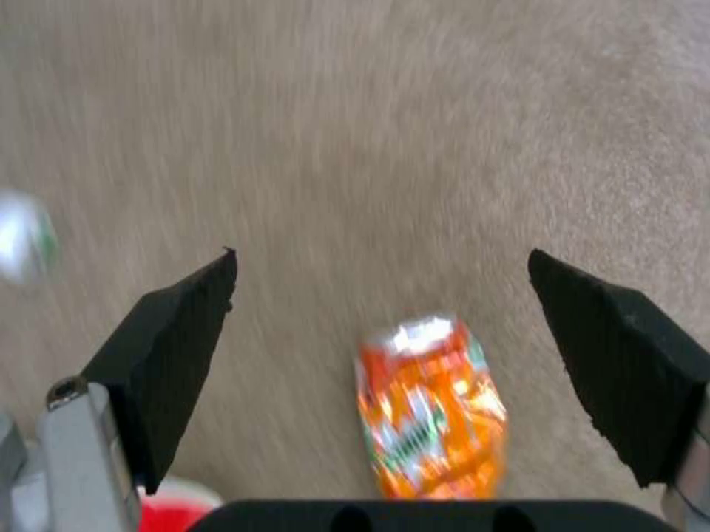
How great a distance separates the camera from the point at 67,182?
9.05 inches

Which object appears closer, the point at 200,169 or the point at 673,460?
the point at 673,460

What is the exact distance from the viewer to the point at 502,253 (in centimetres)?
26.5

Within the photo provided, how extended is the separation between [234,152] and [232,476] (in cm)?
16.0

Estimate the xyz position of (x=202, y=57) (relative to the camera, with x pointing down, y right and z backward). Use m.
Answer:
(-0.120, -0.117, -0.269)

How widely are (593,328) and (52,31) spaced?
357 mm

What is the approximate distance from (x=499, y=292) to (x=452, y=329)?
45 mm

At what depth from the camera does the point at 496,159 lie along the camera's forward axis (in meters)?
0.284

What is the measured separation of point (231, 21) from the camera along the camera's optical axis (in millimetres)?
281

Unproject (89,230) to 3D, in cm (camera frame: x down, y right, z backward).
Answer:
(-1.7, -17.0, -22.4)

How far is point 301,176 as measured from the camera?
25.6 centimetres

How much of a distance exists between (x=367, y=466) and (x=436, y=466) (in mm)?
42

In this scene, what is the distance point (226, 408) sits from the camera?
0.698 ft

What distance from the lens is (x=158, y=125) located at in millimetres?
250

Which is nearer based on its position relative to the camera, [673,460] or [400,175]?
[673,460]

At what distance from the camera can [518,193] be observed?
28.0 cm

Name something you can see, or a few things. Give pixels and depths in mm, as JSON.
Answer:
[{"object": "orange can", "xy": [429, 410], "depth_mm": 223}]
